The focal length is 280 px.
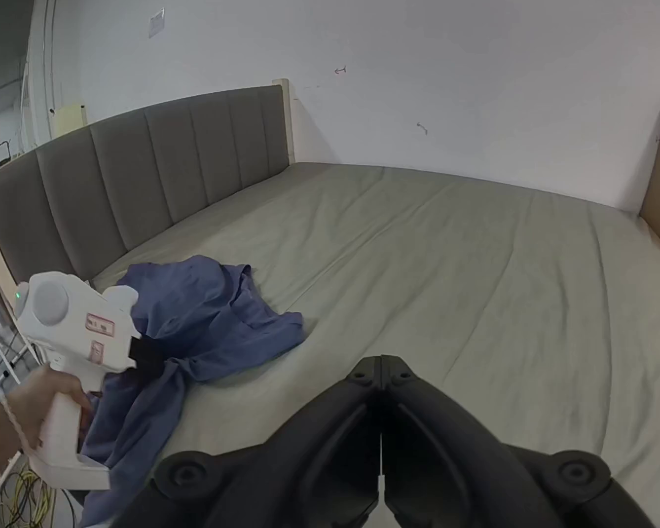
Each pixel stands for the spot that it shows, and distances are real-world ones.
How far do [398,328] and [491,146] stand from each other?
31.76 inches

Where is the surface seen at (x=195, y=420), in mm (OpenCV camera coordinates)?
(-169, 187, 286)

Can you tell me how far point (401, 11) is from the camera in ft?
2.253

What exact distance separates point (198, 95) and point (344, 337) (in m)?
0.838

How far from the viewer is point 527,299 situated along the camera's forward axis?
0.377 m

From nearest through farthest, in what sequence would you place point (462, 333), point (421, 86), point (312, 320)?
point (462, 333), point (312, 320), point (421, 86)

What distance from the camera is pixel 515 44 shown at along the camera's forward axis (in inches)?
22.47

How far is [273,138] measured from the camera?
1052mm

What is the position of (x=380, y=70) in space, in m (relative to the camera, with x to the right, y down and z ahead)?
(0.158, -0.709, 0.853)

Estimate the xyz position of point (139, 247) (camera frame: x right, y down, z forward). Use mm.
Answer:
(-527, -34, 666)

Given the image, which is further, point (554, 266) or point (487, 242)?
point (487, 242)

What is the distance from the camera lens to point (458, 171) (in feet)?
3.011

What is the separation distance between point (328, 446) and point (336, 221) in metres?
0.619

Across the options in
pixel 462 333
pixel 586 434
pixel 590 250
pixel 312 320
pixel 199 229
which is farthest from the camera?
pixel 199 229

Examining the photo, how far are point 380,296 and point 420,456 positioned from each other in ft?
1.220

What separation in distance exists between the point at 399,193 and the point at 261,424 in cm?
69.6

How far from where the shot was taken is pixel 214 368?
34.3 cm

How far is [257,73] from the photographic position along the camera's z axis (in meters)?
1.087

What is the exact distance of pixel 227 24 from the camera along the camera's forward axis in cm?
99.8

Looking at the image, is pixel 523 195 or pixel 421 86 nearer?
pixel 523 195

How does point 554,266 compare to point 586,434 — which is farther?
point 554,266

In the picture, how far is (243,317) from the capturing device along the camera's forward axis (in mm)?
423

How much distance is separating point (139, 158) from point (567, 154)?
1.334m
